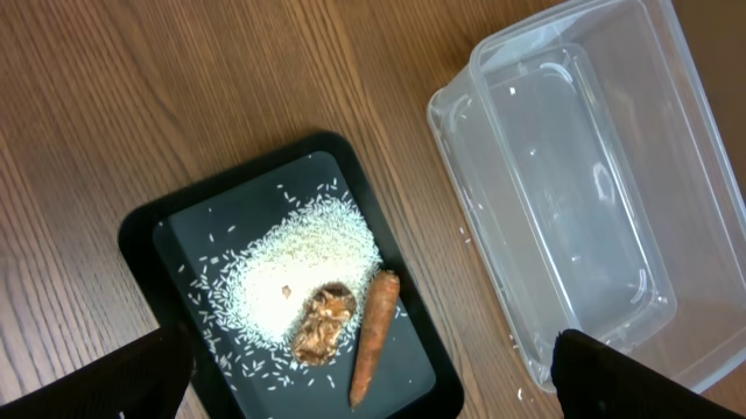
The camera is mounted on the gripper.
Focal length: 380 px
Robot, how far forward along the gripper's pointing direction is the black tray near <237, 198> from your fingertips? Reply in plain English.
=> The black tray near <237, 198> lies ahead of the gripper tips, along the gripper axis, by 22.3 cm.
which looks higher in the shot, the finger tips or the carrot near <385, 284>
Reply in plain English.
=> In the shot, the carrot near <385, 284> appears higher than the finger tips.
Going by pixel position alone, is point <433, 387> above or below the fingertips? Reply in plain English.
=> In the picture, point <433, 387> is below the fingertips.
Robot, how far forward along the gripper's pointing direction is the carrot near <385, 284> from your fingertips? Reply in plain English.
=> The carrot near <385, 284> lies ahead of the gripper tips, along the gripper axis, by 19.4 cm.
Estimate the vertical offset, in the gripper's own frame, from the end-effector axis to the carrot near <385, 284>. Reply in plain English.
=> In the gripper's frame, the vertical correction needed to align with the carrot near <385, 284> is 12.8 cm down.
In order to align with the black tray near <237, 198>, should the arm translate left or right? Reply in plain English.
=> The lateral correction needed for the black tray near <237, 198> is to the left.
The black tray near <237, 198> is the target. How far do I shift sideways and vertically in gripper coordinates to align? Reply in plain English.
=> The in-plane displacement from the gripper axis to the black tray near <237, 198> amounts to 11.7 cm to the left and 6.0 cm down.
